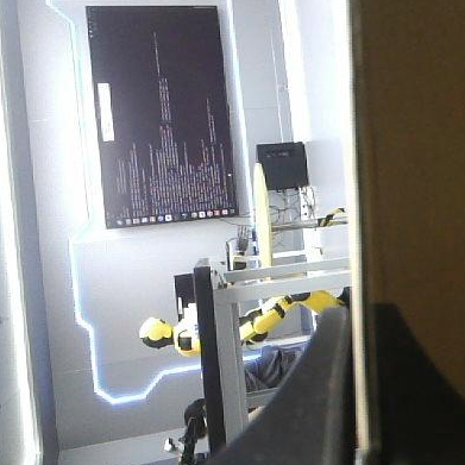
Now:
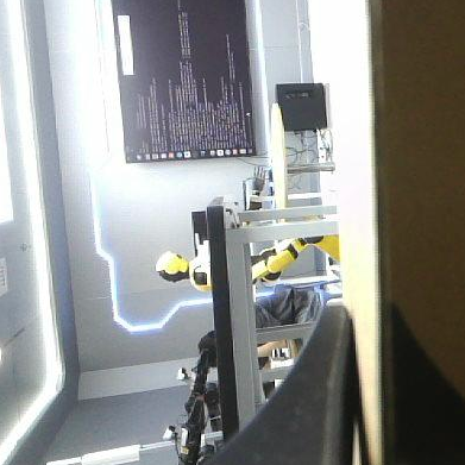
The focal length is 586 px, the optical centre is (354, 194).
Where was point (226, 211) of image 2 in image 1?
[212, 271]
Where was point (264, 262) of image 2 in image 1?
[250, 323]
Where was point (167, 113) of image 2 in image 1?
[148, 177]
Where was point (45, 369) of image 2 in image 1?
[23, 448]
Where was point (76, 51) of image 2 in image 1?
[56, 120]
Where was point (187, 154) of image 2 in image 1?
[168, 217]
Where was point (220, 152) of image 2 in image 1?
[202, 214]
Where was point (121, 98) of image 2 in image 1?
[102, 164]
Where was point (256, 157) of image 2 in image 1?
[238, 217]
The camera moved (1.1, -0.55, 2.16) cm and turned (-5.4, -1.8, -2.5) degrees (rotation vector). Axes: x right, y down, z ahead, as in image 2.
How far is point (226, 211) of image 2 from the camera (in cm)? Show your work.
Match in image 1: (212, 271)
Lens distortion: small
With the camera's turn undone = (212, 271) rotated by (5.4, 1.8, 2.5) degrees = (230, 209)
Shift in x = 230 - 226 = 4 px, too small to triangulate
Depth ≈ 180.1 cm
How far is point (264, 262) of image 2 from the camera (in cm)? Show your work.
Match in image 1: (250, 323)
Lens distortion: small
With the camera's turn undone = (250, 323) rotated by (5.4, 1.8, 2.5) degrees = (266, 261)
Shift in x = 266 - 264 = 2 px, too small to triangulate
Depth ≈ 354.8 cm
